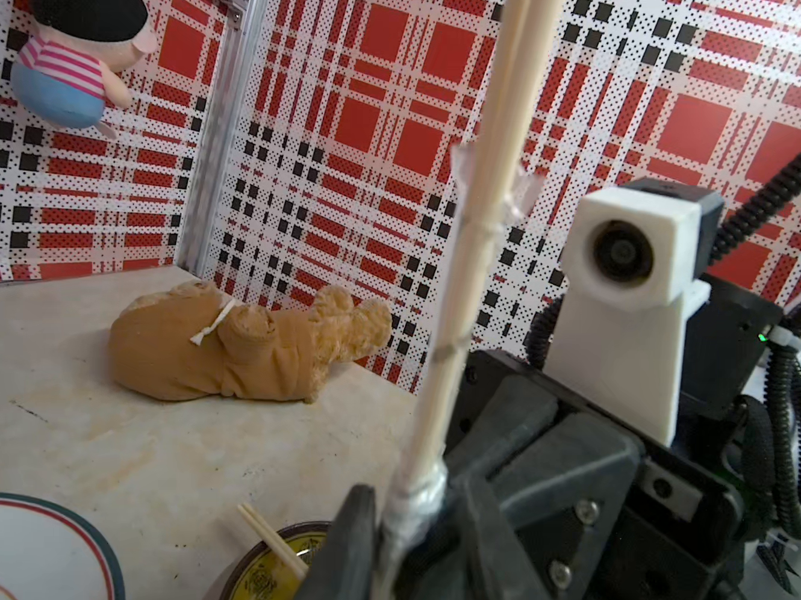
Along where the gripper points, the separation between its tips and the tan stick near column 253, row 519 is 13.8 cm.
Pointing the fingers straight at the tan stick near column 253, row 519 calls for a shift of 12.5 cm to the left and 21.4 cm down.
For alignment with the round yellow plate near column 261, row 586, the direction of travel is left.
In the camera picture, the jaws need to travel toward the round yellow plate by going down.
